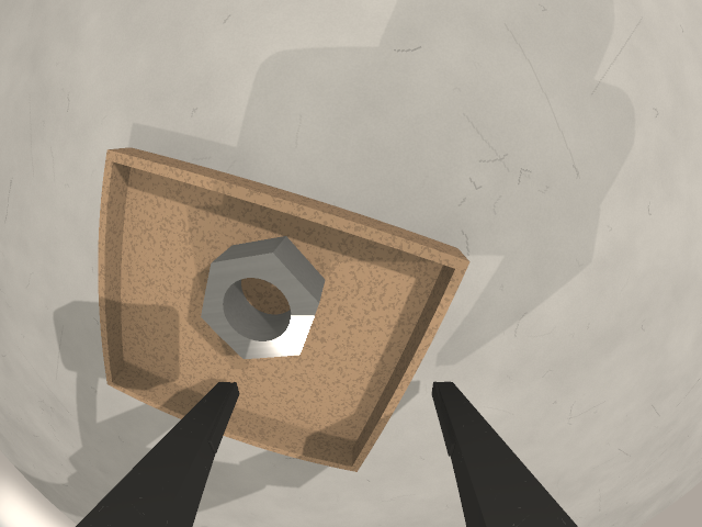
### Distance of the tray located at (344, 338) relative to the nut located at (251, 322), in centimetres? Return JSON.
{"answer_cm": 3.9}

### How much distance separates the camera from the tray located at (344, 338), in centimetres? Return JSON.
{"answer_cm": 13.7}

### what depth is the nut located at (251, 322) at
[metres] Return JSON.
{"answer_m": 0.124}

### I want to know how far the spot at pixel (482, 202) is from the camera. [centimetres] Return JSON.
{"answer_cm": 11.9}

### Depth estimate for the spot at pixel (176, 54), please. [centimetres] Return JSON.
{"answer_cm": 10.1}

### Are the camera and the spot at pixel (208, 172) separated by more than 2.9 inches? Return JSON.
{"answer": true}

